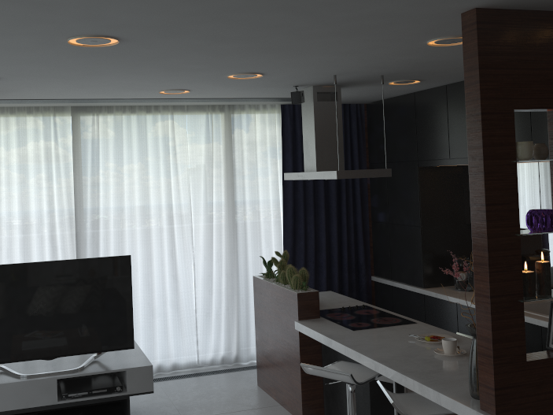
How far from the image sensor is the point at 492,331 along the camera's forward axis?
3.13m

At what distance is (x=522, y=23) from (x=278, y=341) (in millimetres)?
3364

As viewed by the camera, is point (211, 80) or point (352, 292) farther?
point (352, 292)

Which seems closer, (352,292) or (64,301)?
(64,301)

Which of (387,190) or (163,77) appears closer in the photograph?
(163,77)

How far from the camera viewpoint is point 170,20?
3014mm

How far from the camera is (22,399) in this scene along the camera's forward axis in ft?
15.7

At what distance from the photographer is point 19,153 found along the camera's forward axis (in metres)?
6.16

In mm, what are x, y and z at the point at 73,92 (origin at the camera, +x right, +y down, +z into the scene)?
(-1575, -890, 5276)

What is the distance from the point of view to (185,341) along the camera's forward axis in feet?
22.2

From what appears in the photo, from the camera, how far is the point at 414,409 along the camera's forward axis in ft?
12.0

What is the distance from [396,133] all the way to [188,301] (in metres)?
2.58

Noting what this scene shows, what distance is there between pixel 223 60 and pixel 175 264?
9.76 feet

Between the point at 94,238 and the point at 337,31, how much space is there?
3.74m

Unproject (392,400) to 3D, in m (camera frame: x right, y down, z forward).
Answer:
(0.57, 0.95, 3.56)

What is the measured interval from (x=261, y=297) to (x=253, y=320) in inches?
42.3

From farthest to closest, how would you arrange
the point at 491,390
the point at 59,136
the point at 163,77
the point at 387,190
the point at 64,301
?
the point at 387,190, the point at 59,136, the point at 64,301, the point at 163,77, the point at 491,390

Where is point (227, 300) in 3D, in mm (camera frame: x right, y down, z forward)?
(-484, 910, 6907)

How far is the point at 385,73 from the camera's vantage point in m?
5.06

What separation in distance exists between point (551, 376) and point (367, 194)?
4.21 meters

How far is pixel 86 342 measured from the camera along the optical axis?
5.13 meters

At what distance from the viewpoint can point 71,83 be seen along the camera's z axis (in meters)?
4.81

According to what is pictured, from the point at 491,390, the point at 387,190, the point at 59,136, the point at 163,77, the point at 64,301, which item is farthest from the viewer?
the point at 387,190
